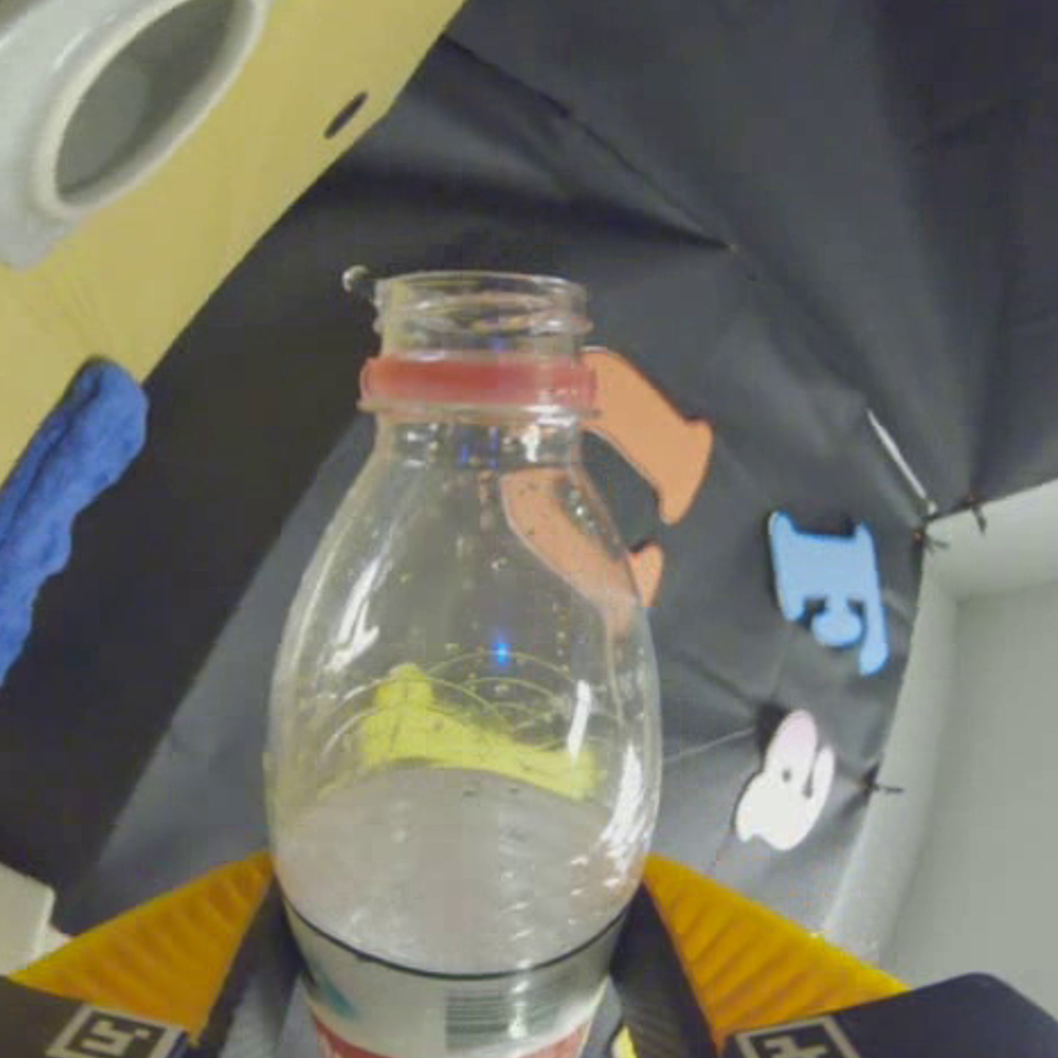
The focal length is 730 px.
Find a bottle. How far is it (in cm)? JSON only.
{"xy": [467, 757], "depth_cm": 9.3}
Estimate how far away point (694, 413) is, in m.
0.949
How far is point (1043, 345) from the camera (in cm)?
107.0
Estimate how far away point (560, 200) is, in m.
0.832
